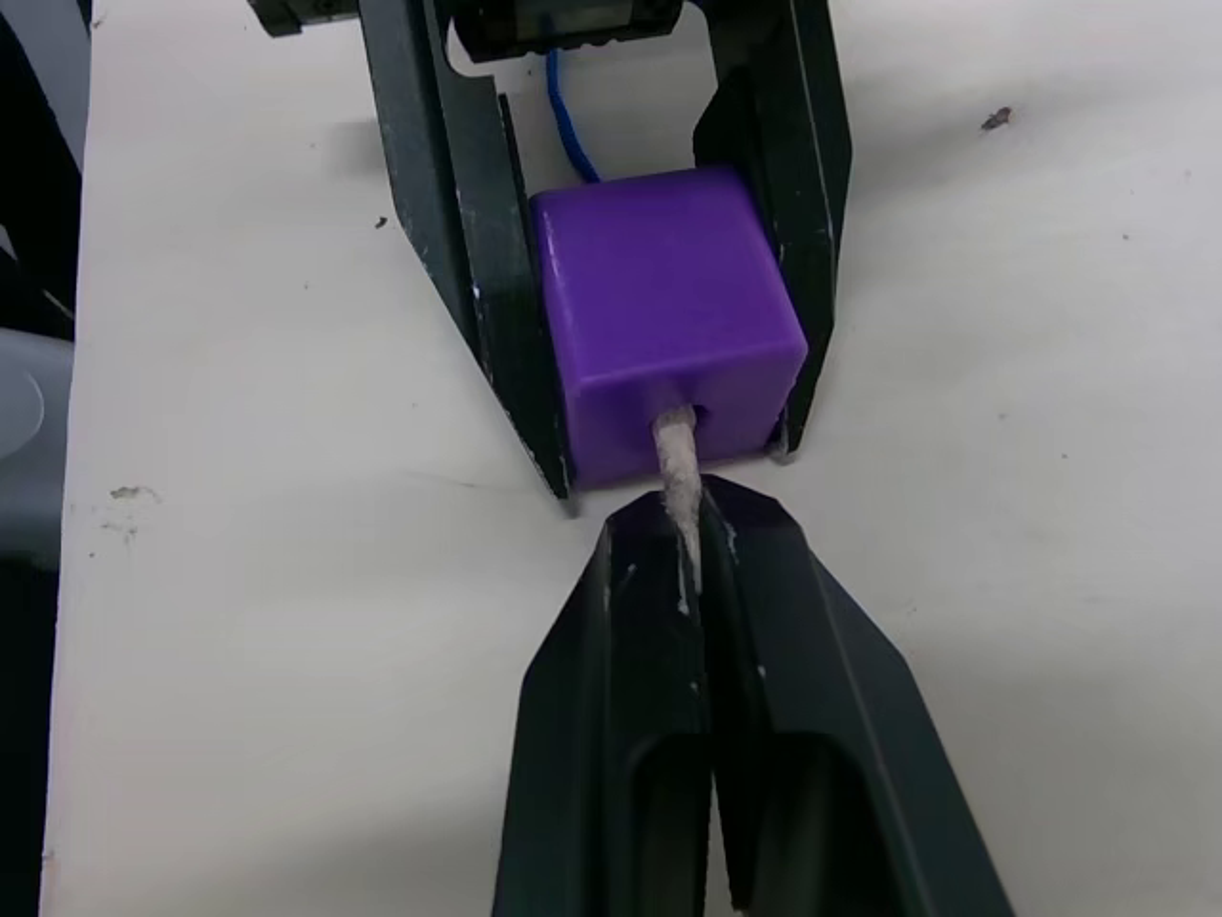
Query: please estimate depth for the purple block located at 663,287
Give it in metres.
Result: 0.094 m
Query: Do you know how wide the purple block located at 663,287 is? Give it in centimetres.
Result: 3.0 cm
